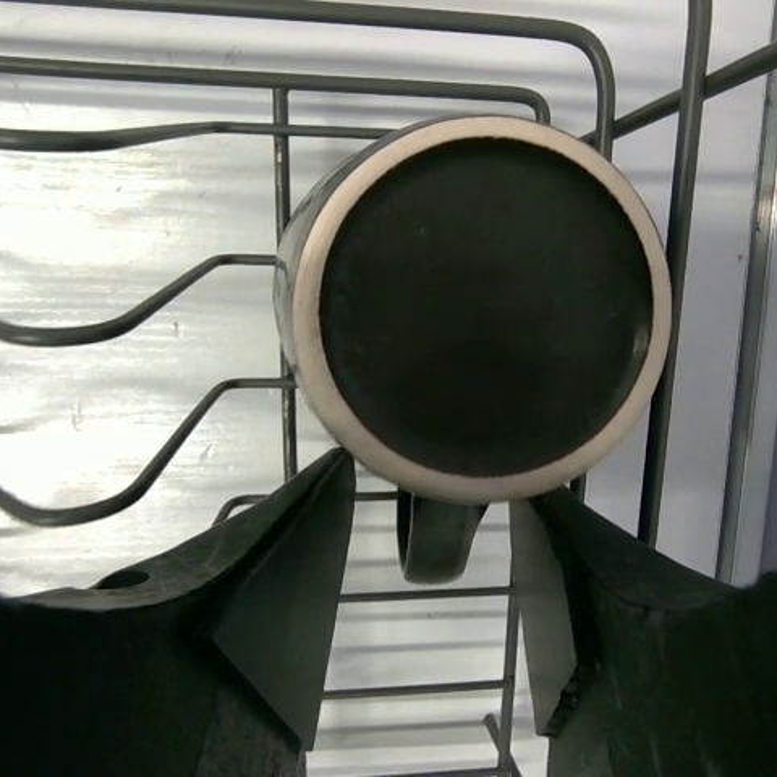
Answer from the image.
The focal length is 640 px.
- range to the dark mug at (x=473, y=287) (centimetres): 8.0
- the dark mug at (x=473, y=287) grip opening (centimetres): 4.9
